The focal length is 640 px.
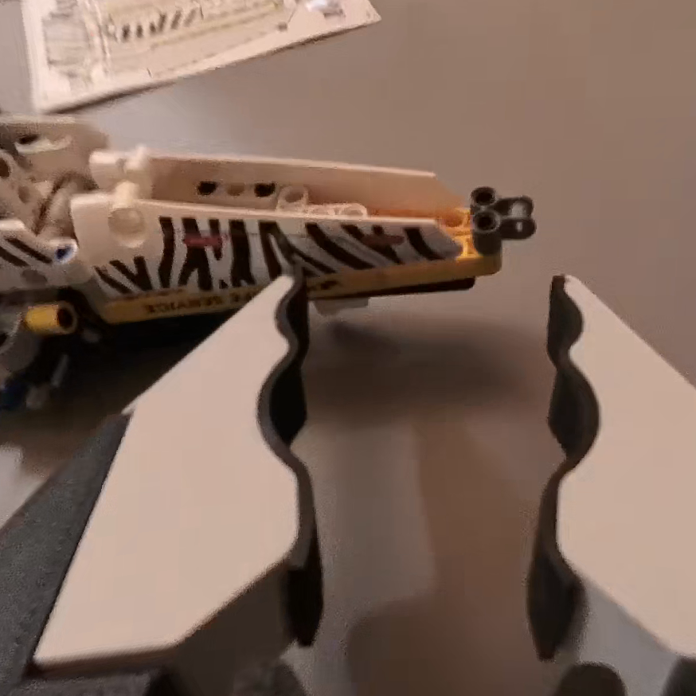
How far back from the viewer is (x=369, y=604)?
14.8 cm

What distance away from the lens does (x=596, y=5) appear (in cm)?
25.8

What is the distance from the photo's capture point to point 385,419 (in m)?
0.17

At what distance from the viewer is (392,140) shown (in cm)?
23.2

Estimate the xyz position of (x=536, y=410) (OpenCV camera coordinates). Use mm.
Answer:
(52, 17, 165)

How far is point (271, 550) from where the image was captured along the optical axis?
7.4cm

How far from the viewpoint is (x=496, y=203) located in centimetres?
14.4

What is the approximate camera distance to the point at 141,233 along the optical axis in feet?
0.50

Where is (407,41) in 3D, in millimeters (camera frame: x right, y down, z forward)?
(28, -128, 264)

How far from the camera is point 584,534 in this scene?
71 millimetres

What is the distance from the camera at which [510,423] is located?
0.17 meters
